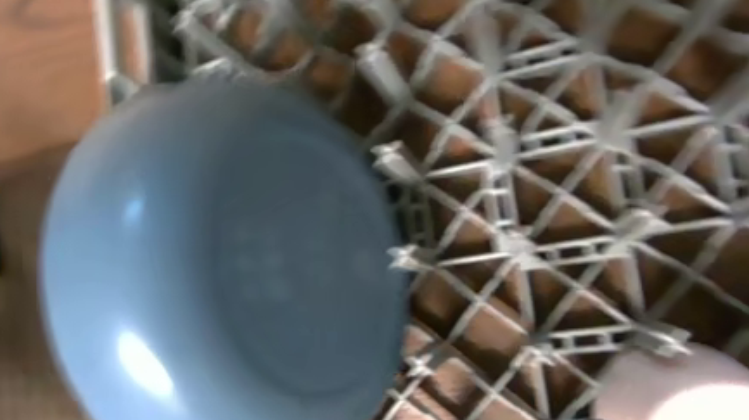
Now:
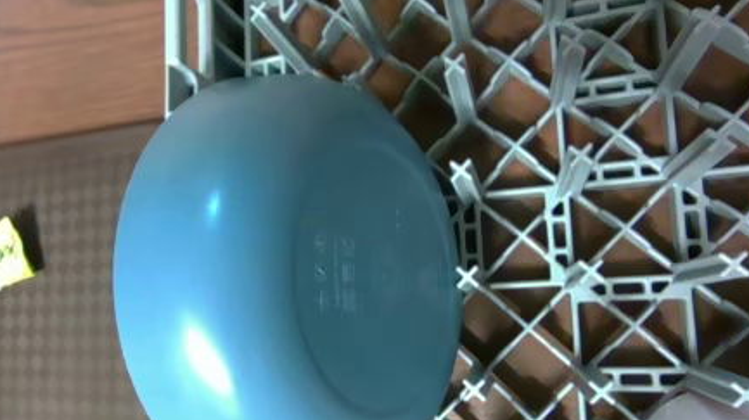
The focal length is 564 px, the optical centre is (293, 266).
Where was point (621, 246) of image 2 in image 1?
[563, 211]
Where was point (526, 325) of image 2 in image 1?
[478, 298]
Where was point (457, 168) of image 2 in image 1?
[386, 152]
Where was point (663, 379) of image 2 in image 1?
[614, 337]
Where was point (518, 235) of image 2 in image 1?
[461, 211]
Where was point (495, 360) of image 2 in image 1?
[452, 335]
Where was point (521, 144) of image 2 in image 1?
[459, 121]
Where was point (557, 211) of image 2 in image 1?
[499, 184]
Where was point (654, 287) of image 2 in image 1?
[598, 249]
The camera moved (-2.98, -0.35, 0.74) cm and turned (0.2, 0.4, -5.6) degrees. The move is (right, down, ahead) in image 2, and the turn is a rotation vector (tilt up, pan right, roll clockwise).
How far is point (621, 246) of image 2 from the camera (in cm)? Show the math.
Same point in image 1: (563, 211)
Lens distortion: small
With the camera's turn undone = (563, 211) rotated by (-0.2, -0.4, 5.6) degrees = (562, 239)
Parallax in x = 562 - 621 = -59 px
Pixels from centre = 562 - 293 = 269 px
Depth = (focal length * move right - pixels from centre * move ahead) / parallax = (564 * (-2.98) - 269 * 0.74) / (-59) = (-1680.72 - 199.06) / (-59) = -1879.78 / (-59) = 31.9 cm
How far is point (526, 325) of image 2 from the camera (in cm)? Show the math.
Same point in image 1: (478, 298)
Lens distortion: small
With the camera's turn undone = (478, 298) rotated by (-0.2, -0.4, 5.6) degrees = (470, 318)
Parallax in x = 470 - 526 = -56 px
Pixels from centre = 470 - 293 = 177 px
Depth = (focal length * move right - pixels from centre * move ahead) / parallax = (564 * (-2.98) - 177 * 0.74) / (-56) = (-1680.72 - 130.98) / (-56) = -1811.7 / (-56) = 32.4 cm
